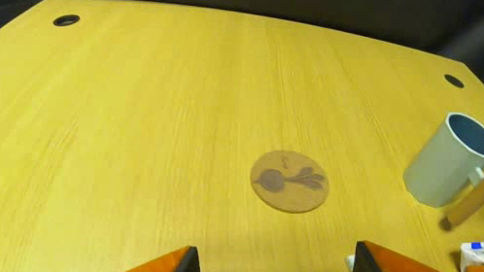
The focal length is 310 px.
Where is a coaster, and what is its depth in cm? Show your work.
Location: (287, 175)
Endpoints: (251, 169), (327, 194)
Size in pixels = sqrt((327 - 251)**2 + (194 - 169)**2) = 80 px
True size ~ 8.5 cm
Distance = focal length * true size / size in pixels = 310 * 8.5 / 80 = 32.9 cm
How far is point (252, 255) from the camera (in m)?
0.24
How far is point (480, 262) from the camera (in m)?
0.23
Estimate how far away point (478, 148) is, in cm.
31.5
